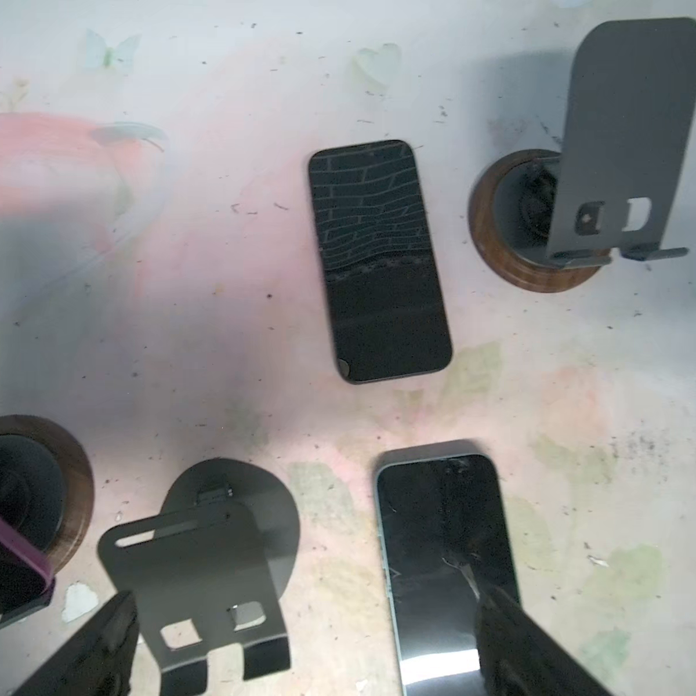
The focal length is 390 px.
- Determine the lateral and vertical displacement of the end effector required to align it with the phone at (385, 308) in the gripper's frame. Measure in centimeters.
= 5.4 to the right / 1.6 up
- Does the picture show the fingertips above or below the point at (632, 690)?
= above
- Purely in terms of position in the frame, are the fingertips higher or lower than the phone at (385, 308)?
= lower
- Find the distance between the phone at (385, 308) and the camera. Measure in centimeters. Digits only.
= 24.4
